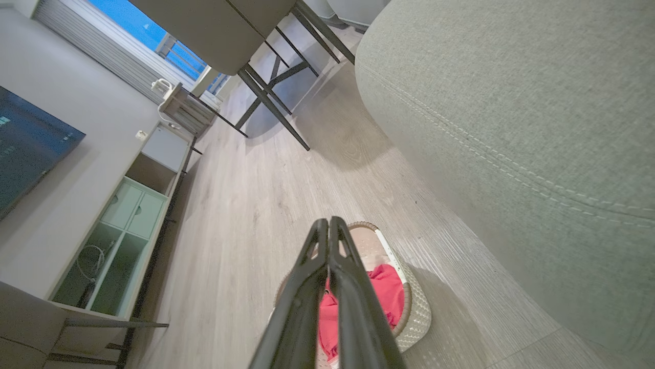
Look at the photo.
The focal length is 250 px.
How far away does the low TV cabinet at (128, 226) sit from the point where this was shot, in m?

Its depth is about 1.55 metres.

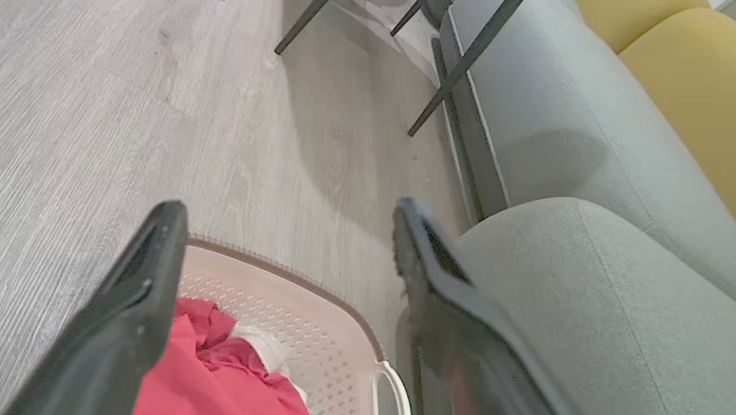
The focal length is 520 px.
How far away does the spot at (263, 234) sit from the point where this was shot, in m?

Its depth is about 0.76 metres.

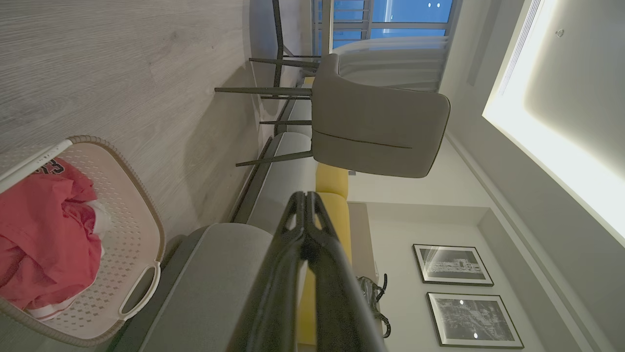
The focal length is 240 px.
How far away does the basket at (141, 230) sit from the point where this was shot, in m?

Its depth is about 0.48 metres.

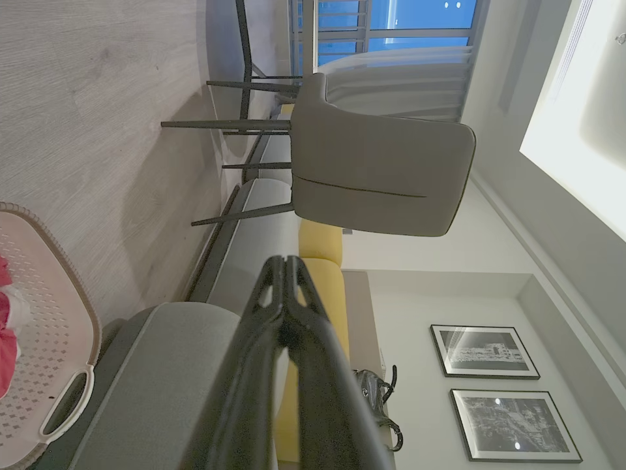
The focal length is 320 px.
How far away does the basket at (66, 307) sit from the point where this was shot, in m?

Its depth is about 0.45 metres.

